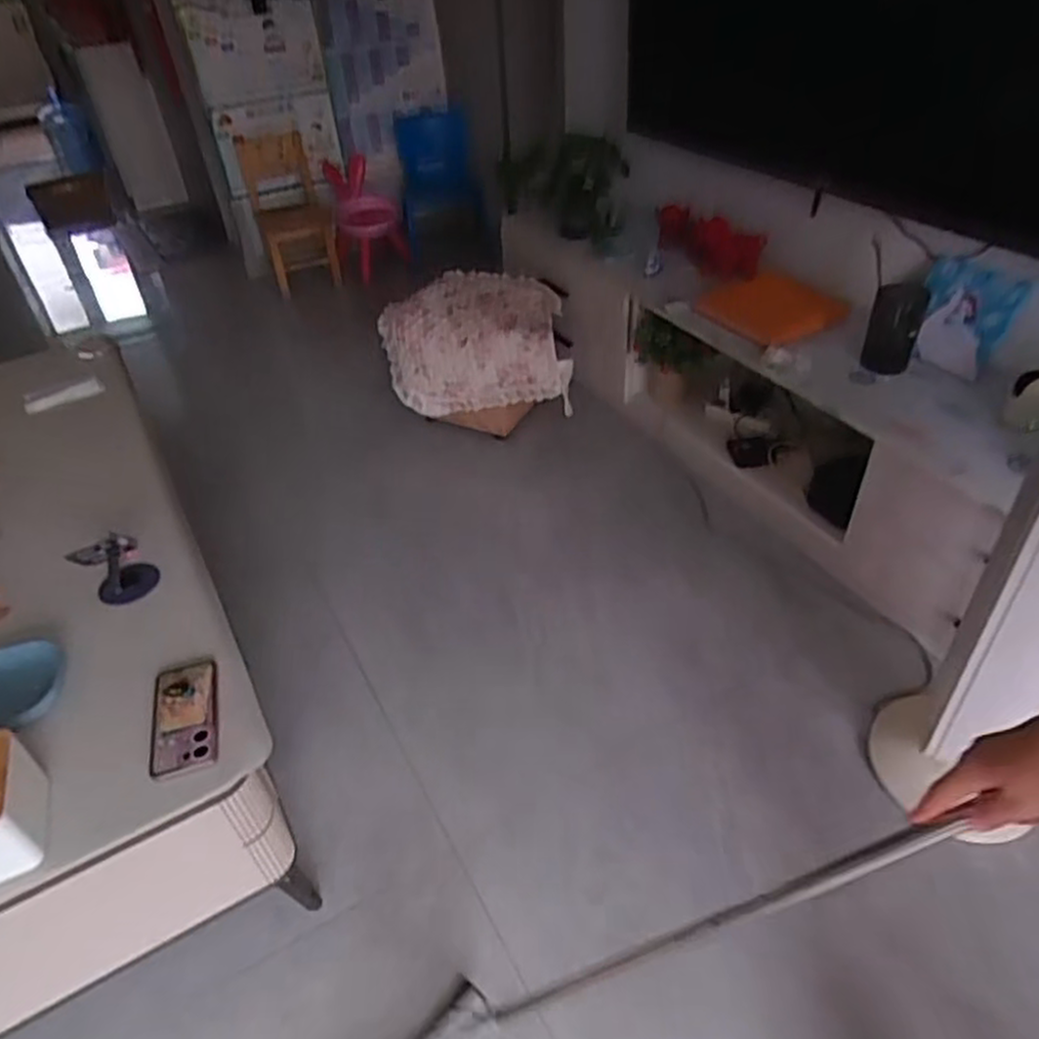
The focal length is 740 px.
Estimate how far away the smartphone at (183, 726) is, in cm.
94.3
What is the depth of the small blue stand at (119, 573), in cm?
113.5
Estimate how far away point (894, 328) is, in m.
1.494
